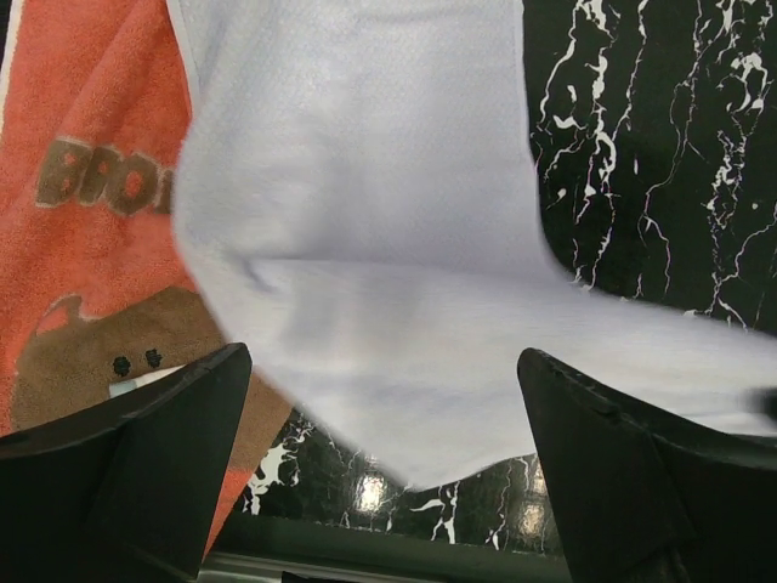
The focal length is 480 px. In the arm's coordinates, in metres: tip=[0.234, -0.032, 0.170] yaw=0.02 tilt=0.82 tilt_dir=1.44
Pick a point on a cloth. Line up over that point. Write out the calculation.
Cloth: pixel (101, 306)
Where the gripper would land: (348, 311)
Offset right in the picture: about -0.139 m
Offset up in the picture: about 0.005 m
Picture right, in the arm's axes = (cos(yaw), sin(yaw)) = (cos(0.02), sin(0.02)) = (1.000, 0.020)
Picture up, in the arm's axes = (-sin(yaw), cos(yaw)) = (-0.020, 1.000)
Move = offset right * picture right + offset up * picture up = -0.139 * (1.000, 0.020) + 0.005 * (-0.020, 1.000) = (-0.139, 0.002) m
Target = tip + move = (0.234, -0.032) + (-0.139, 0.002) = (0.095, -0.030) m
Length of the move = sqrt((-0.139)^2 + 0.002^2) = 0.139 m
Already lined up (within 0.02 m)? 0.139 >= 0.02, so no
